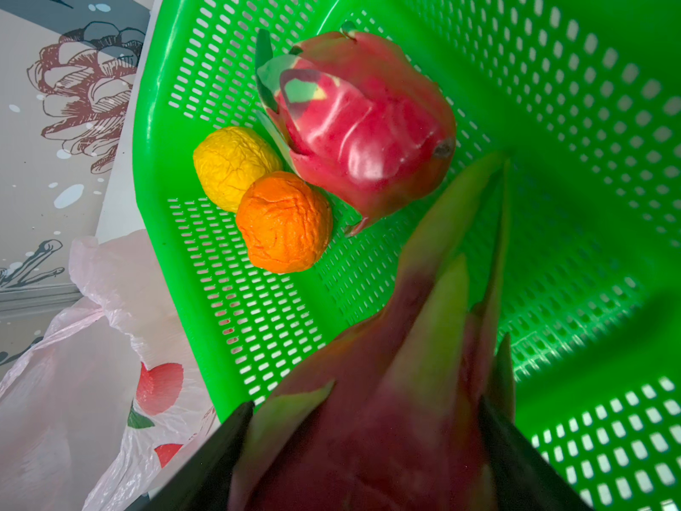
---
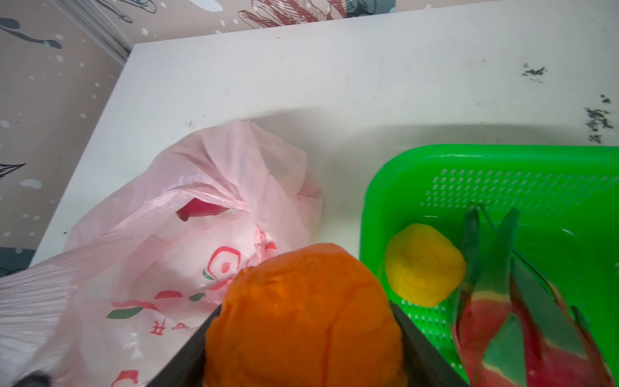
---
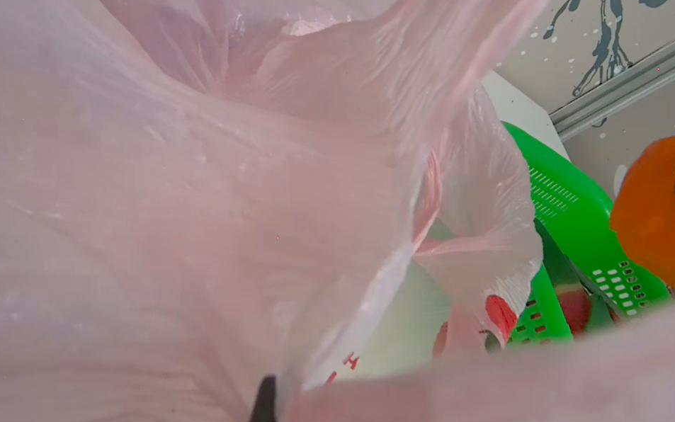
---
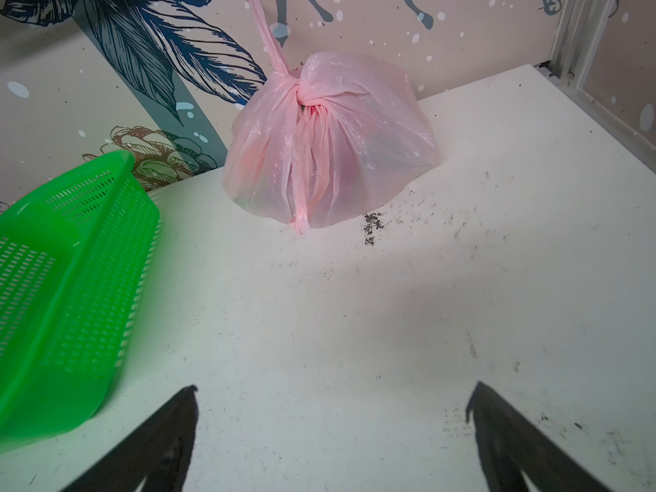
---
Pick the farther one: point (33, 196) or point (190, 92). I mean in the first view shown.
Point (33, 196), it's more distant.
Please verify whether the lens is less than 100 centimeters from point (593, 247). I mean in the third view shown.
yes
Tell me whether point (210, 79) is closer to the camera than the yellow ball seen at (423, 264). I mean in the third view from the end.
no
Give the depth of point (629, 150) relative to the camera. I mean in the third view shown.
Depth: 89.6 centimeters.
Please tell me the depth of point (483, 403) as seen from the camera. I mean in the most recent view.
8.6 centimeters.
